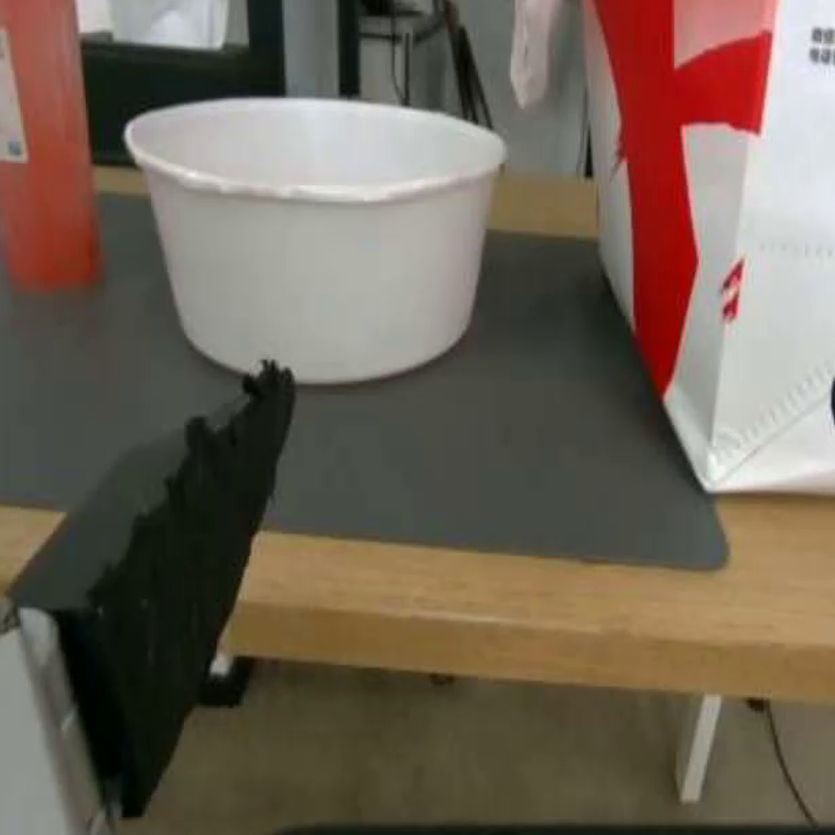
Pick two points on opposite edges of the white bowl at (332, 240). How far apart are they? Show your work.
Physical span ≈ 17.8 cm
Opposite edges: (161, 237), (481, 244)
Span in pixels = √((481 - 161)² + (244 - 237)²) = 320 px
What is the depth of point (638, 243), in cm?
35.8
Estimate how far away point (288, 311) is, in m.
0.351
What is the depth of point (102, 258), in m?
0.473
